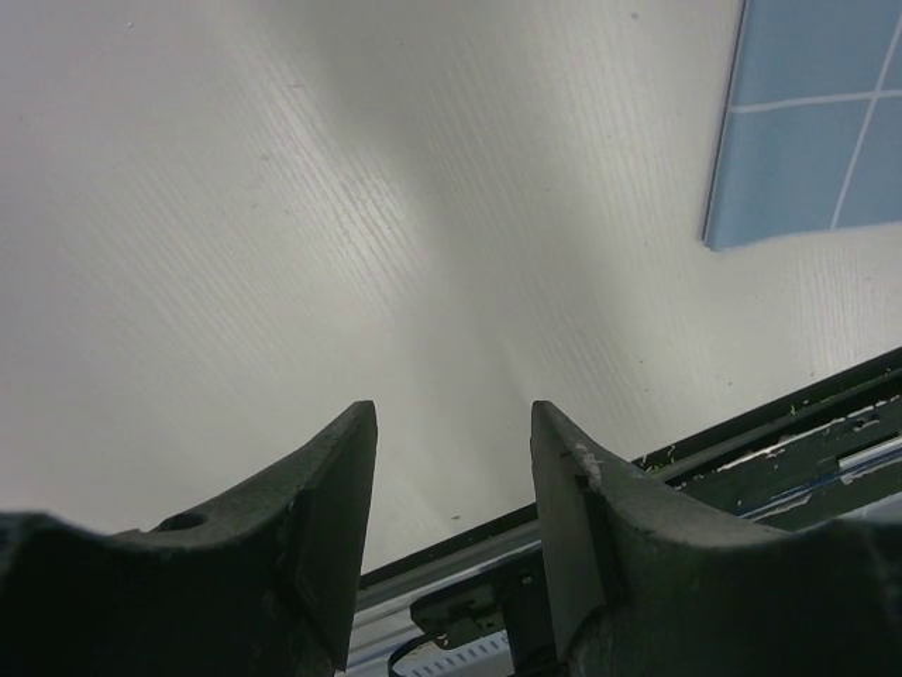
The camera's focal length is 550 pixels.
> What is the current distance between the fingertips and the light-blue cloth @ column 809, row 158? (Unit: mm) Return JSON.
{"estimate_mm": 252}
